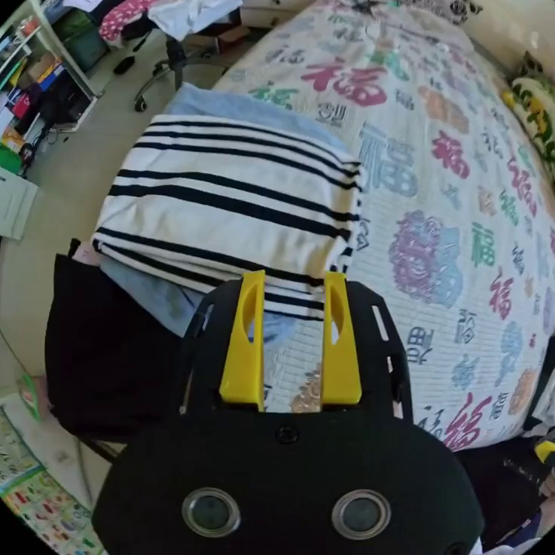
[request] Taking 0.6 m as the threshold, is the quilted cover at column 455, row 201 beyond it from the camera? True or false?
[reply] False.
